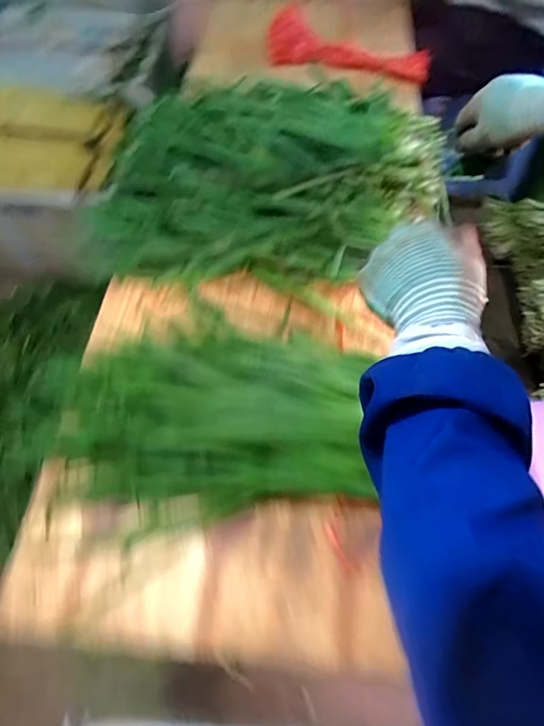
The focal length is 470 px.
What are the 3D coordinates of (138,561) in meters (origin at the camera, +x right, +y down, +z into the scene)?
(-0.132, 0.195, 0.463)

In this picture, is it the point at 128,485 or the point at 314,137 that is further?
the point at 314,137

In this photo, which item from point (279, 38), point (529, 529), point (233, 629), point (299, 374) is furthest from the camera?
point (279, 38)

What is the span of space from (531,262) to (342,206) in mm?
1037

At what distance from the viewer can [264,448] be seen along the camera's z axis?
0.477m

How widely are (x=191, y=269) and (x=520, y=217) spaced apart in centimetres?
129.1

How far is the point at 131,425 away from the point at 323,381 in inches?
8.22

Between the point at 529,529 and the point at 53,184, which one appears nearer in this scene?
the point at 529,529

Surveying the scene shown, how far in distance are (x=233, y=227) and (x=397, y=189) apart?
23.8 centimetres

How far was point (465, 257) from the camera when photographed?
34.7 centimetres

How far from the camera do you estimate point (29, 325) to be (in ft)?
4.135

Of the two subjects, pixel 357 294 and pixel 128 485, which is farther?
pixel 357 294

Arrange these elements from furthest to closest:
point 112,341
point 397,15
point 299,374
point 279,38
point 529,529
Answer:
point 397,15 > point 279,38 > point 112,341 > point 299,374 > point 529,529

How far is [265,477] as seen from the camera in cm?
47.4

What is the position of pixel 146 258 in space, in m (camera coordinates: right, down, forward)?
(-0.175, -0.147, 0.658)

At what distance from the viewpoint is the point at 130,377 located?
543 mm

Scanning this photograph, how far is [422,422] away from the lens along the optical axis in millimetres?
274

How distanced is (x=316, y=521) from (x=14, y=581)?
0.991 ft

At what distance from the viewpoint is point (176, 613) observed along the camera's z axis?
0.447 m

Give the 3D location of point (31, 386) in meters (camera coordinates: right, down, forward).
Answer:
(-0.560, 0.056, 1.092)

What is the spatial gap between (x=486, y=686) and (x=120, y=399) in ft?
1.420

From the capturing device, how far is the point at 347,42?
1018 millimetres

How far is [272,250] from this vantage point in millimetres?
619
